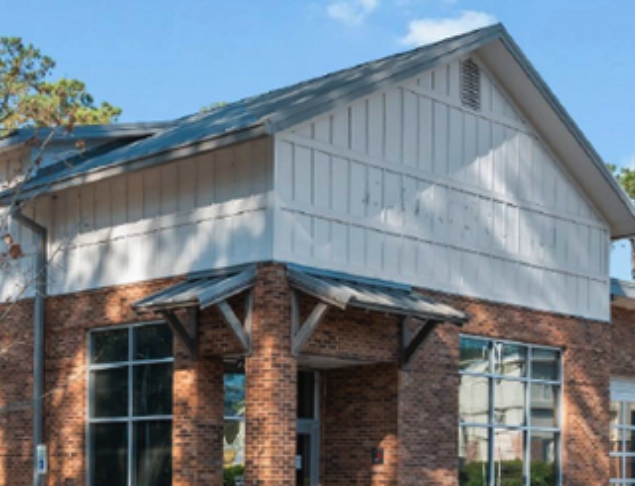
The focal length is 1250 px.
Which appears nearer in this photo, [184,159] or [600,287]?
[184,159]

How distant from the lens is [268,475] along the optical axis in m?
17.8

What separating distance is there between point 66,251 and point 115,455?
12.4 ft

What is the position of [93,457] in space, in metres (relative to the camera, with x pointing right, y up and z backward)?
(-3.82, -3.65, -20.94)

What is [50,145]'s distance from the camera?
71.0 ft

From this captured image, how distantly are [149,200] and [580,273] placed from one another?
899 centimetres

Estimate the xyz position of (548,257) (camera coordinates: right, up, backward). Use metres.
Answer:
(4.37, -0.29, -23.72)

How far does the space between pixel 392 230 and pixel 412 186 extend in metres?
0.97

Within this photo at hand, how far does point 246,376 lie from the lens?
60.5 ft

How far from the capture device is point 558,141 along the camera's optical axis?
23846 mm

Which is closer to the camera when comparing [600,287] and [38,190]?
[38,190]

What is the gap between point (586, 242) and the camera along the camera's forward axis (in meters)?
24.9

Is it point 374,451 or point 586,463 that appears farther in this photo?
point 586,463

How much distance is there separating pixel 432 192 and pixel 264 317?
4.61 m

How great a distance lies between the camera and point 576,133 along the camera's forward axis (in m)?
23.5

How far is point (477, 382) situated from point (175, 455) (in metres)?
5.79

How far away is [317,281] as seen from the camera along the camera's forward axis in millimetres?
18075

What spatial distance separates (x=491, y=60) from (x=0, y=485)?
459 inches

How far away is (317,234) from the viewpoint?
19063 millimetres

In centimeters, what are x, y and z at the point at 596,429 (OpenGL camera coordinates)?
(550, -368, -2444)

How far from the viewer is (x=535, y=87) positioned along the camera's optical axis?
22732 millimetres
